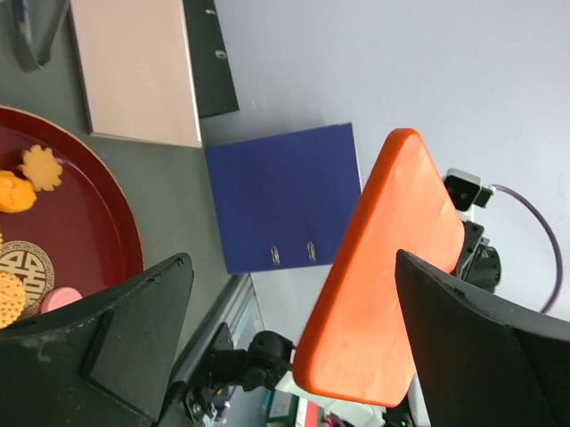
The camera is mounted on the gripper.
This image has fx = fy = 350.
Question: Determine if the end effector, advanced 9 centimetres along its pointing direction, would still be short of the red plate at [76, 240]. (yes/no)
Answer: Yes.

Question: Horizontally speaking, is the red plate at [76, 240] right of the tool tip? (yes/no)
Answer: No.

